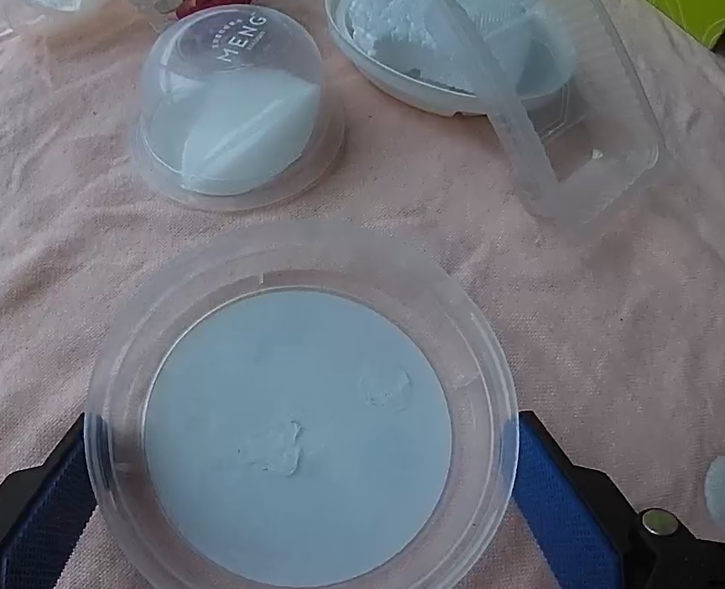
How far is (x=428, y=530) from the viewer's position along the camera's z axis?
0.113 m

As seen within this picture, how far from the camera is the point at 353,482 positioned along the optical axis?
0.115m

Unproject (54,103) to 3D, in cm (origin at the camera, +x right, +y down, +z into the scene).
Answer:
(-10.8, -6.8, 15.0)

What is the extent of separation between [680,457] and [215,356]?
13.8 cm

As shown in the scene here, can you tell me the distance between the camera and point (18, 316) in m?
0.118

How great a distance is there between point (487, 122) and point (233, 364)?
0.120 meters

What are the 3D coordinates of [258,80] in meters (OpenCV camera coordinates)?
(-0.029, -0.061, 0.137)

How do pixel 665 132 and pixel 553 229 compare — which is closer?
pixel 553 229

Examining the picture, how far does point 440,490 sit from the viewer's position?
11.7 cm

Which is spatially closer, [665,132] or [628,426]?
[628,426]

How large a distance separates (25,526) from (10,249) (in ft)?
0.302

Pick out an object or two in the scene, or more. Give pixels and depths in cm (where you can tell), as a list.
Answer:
- clear round lid (300,445)
- clear tray (548,67)
- white bowl (388,59): 15.6 cm
- clear dome container (237,101)

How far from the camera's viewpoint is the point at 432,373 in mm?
129

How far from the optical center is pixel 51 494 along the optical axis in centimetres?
7.8

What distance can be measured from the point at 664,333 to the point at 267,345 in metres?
0.123

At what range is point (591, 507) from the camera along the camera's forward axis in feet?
0.265

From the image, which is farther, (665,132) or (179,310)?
(665,132)

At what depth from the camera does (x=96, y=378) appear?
113 millimetres
